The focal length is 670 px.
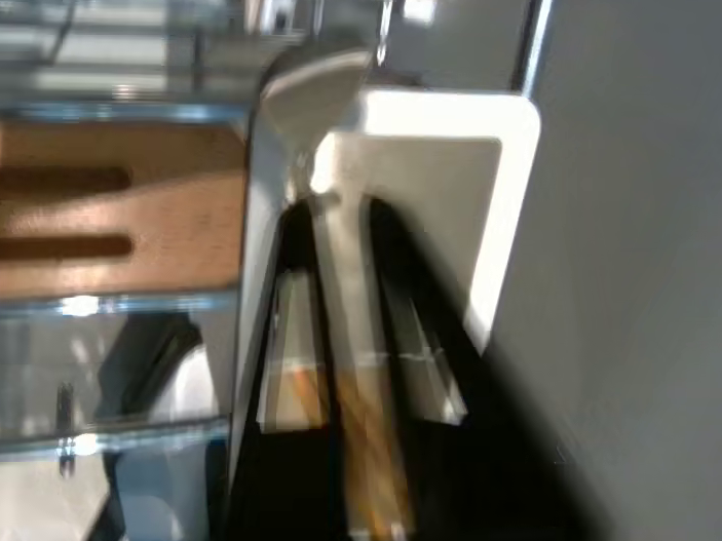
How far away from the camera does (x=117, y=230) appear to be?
0.545 feet

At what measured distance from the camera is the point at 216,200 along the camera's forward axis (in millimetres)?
172

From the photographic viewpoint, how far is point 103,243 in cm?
16.6

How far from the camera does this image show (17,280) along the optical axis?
0.162 metres

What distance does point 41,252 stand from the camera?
0.528 ft

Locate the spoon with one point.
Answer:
(307,90)

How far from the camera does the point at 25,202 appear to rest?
153mm

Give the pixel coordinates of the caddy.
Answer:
[446,148]

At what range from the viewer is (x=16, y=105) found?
0.477ft
